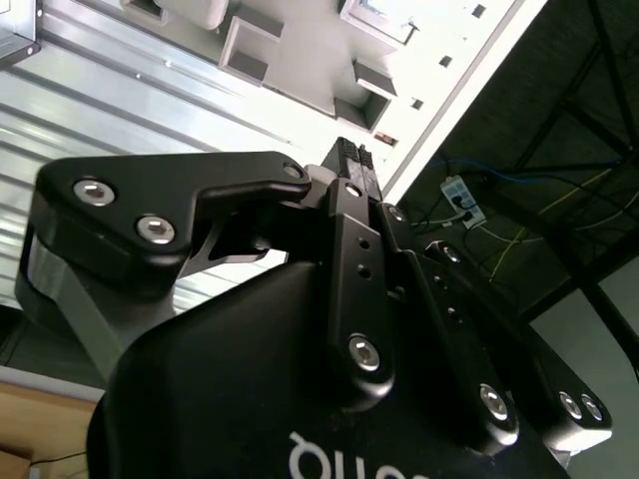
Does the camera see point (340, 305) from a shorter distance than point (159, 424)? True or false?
false
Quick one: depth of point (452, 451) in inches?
2.8 inches
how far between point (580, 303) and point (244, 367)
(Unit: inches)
72.6 inches
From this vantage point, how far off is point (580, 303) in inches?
61.2 inches
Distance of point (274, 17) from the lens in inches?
11.4 inches
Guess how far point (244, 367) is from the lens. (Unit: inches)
2.5 inches
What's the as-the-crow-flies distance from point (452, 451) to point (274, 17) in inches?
11.9 inches
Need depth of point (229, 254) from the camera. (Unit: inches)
4.4 inches
